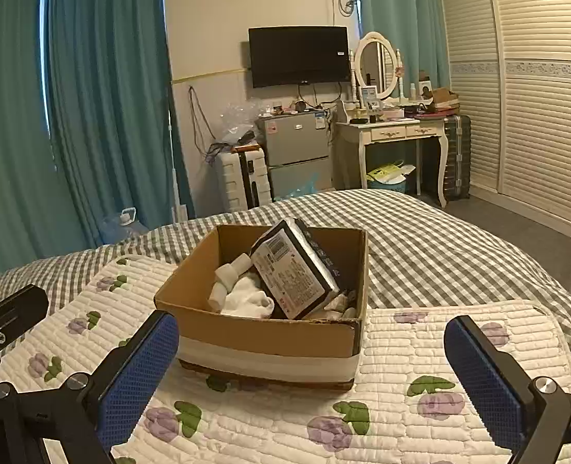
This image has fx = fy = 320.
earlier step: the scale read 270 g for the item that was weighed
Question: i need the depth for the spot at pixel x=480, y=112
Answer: 2.10 m

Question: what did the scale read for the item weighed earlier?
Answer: the scale read 270 g.

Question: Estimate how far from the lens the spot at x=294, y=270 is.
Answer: 0.38 m

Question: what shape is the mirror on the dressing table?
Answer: the mirror is oval.

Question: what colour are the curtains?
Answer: teal blue

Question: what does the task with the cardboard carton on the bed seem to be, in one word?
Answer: packing

